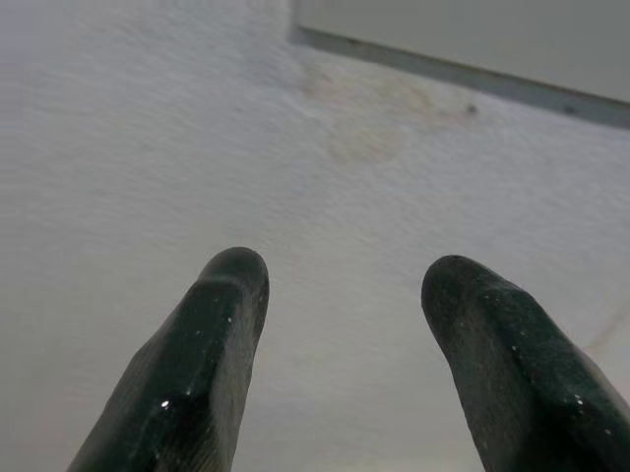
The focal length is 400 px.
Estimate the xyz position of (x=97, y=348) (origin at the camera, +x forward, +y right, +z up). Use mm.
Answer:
(251, -141, -71)

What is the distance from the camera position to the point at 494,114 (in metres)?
0.19

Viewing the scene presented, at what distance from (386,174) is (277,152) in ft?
0.18

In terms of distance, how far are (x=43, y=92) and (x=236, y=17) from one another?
89 mm

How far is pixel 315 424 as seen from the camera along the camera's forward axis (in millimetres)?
310

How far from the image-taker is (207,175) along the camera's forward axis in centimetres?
19.4

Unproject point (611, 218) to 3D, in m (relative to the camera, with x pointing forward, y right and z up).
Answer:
(0.229, 0.166, 0.010)

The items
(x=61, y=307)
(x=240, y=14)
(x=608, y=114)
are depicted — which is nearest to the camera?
(x=240, y=14)

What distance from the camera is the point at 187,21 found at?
158 millimetres

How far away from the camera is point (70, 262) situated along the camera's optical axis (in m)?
0.21

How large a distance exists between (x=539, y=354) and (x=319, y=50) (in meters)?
0.15

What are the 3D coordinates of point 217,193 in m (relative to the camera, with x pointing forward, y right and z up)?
(0.200, -0.052, 0.021)

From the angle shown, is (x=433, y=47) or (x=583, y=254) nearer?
(x=433, y=47)

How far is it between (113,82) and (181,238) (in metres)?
0.08

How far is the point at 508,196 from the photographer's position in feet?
0.70

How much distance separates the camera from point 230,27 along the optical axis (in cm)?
16.0

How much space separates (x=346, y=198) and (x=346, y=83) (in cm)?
5.7

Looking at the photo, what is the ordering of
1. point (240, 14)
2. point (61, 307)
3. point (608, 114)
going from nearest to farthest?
point (240, 14) → point (608, 114) → point (61, 307)

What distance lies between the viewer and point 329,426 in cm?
31.2

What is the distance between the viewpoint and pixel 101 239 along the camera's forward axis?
0.687 ft

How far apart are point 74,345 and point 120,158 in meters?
0.14

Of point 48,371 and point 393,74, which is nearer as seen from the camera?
point 393,74

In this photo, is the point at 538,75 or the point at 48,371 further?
the point at 48,371
